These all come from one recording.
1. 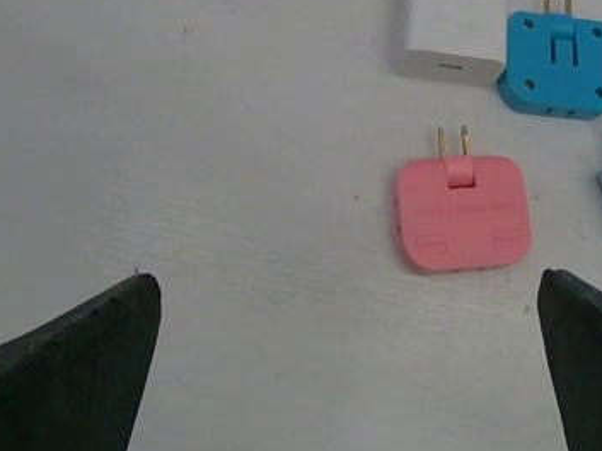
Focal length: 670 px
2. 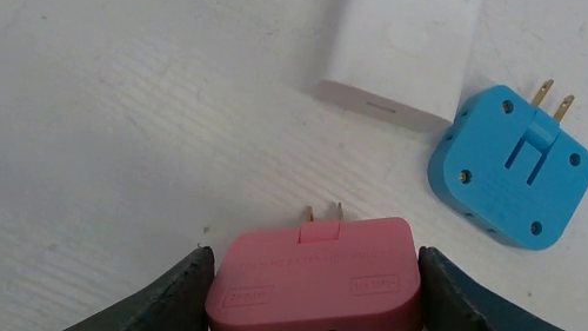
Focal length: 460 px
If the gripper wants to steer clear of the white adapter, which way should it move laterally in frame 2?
left

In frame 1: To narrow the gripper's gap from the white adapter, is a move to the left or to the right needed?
right

